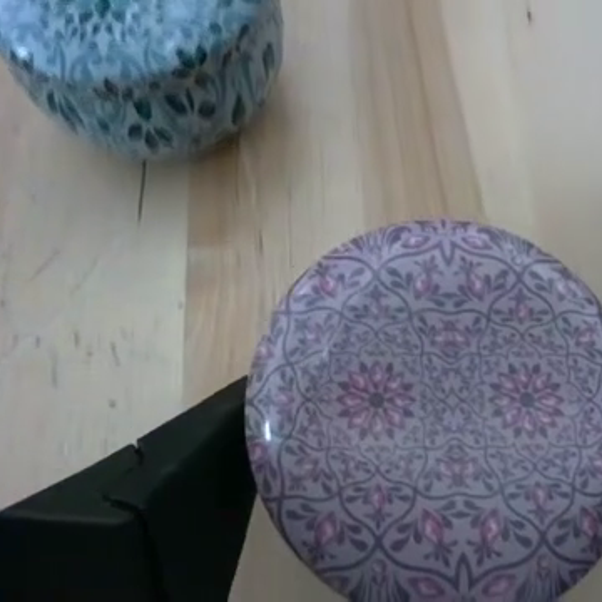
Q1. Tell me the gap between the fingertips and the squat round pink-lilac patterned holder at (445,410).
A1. The squat round pink-lilac patterned holder at (445,410) is 1.2 in away.

